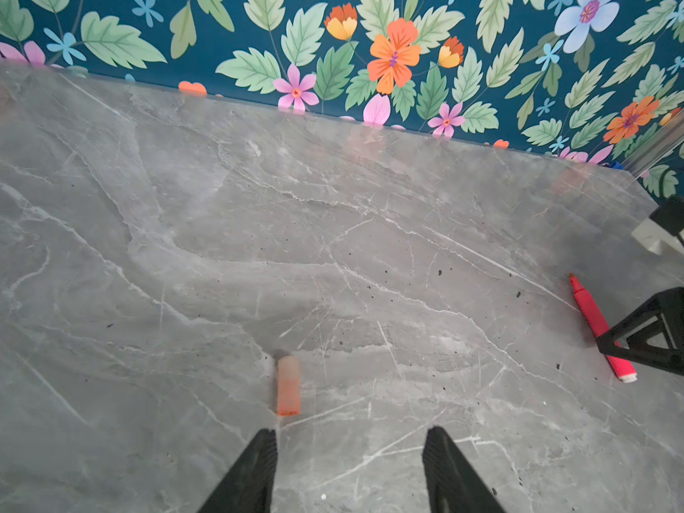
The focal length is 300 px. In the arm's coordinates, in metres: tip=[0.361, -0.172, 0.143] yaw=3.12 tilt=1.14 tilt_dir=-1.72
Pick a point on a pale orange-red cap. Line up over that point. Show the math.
Pale orange-red cap: at (288, 386)
Where the gripper would land: (295, 487)
Error right in the picture ≈ -0.012 m
Error up in the picture ≈ 0.054 m
Picture right, in the arm's axes = (cos(yaw), sin(yaw)) = (cos(3.12), sin(3.12)) = (-1.000, 0.022)
Picture up, in the arm's axes = (-sin(yaw), cos(yaw)) = (-0.022, -1.000)
Move = error right × picture right + error up × picture up = -0.012 × (-1.000, 0.022) + 0.054 × (-0.022, -1.000) = (0.011, -0.054) m
Target = tip + move = (0.361, -0.172) + (0.011, -0.054) = (0.372, -0.226) m
Length of the move = √(0.011² + (-0.054)²) = 0.055 m
Lined up already (within 0.02 m)? 0.055 ≥ 0.02, so no
